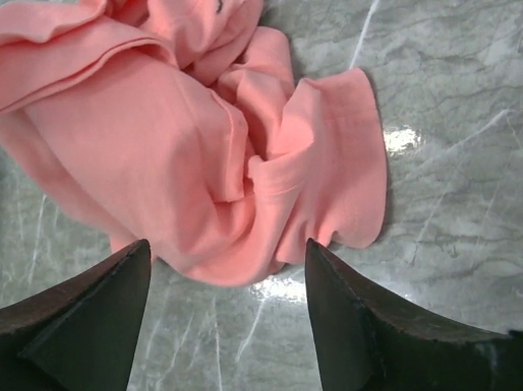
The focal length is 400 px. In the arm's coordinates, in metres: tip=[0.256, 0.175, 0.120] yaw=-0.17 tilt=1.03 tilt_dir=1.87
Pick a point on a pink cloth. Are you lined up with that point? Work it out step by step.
Pink cloth: pixel (154, 110)
Going straight down, the gripper lands at: (327, 236)
Offset right in the picture ≈ -0.074 m
Offset up in the picture ≈ 0.069 m
Picture right, in the arm's axes = (cos(yaw), sin(yaw)) = (cos(-0.17), sin(-0.17)) = (0.986, -0.169)
Picture up, in the arm's axes = (-sin(yaw), cos(yaw)) = (0.169, 0.986)
Move = offset right × picture right + offset up × picture up = -0.074 × (0.986, -0.169) + 0.069 × (0.169, 0.986) = (-0.061, 0.081) m
Target = tip + move = (0.256, 0.175) + (-0.061, 0.081) = (0.195, 0.256) m
Length of the move = √((-0.061)² + 0.081²) = 0.101 m
Lined up (within 0.02 m)? 0.101 ≥ 0.02, so no
